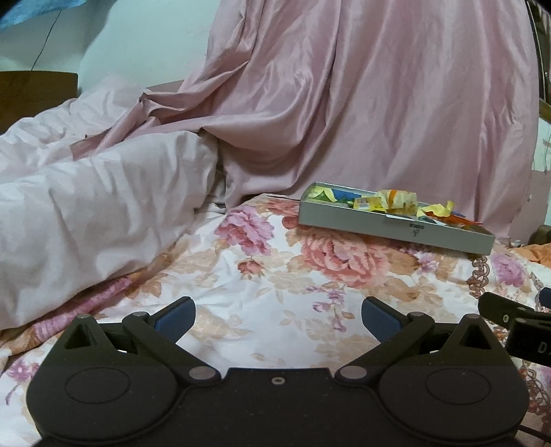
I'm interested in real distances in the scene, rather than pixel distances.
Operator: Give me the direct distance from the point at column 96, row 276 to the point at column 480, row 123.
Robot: 1.011 meters
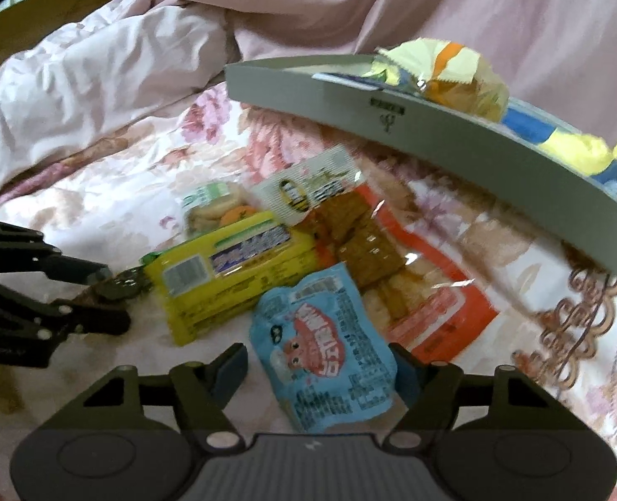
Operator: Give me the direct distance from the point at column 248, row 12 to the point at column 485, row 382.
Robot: 0.504 meters
